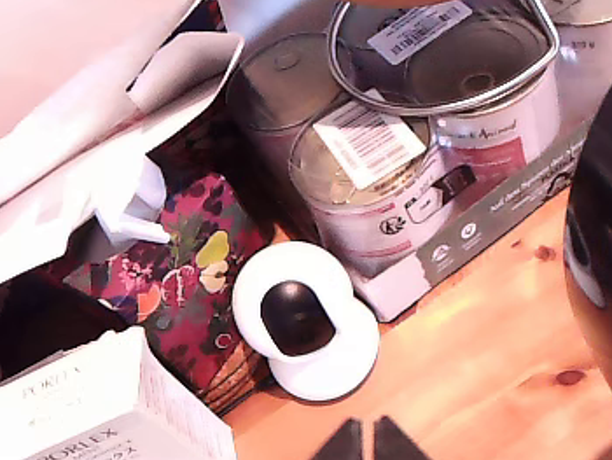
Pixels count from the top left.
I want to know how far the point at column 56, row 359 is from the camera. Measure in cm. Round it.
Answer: 49 cm
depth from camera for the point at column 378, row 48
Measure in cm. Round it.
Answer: 62 cm
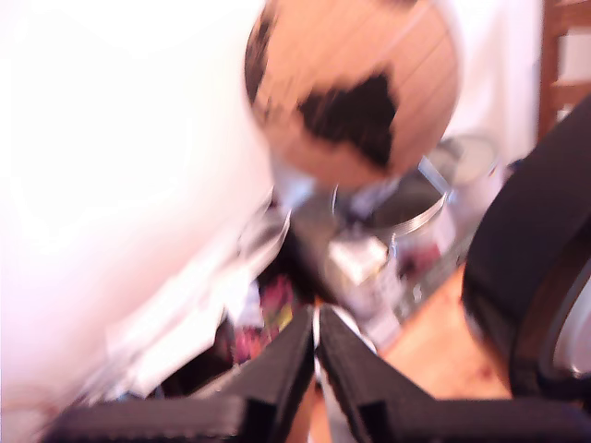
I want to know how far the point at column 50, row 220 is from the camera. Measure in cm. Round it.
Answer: 54 cm
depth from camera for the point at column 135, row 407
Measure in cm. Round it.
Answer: 6 cm
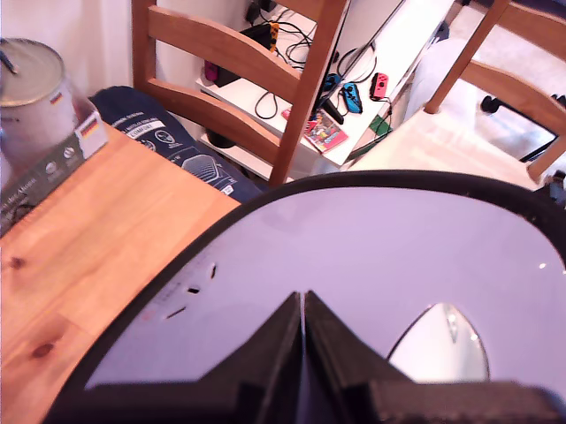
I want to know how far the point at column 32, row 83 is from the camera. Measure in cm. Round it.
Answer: 42 cm
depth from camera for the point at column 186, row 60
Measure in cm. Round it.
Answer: 104 cm
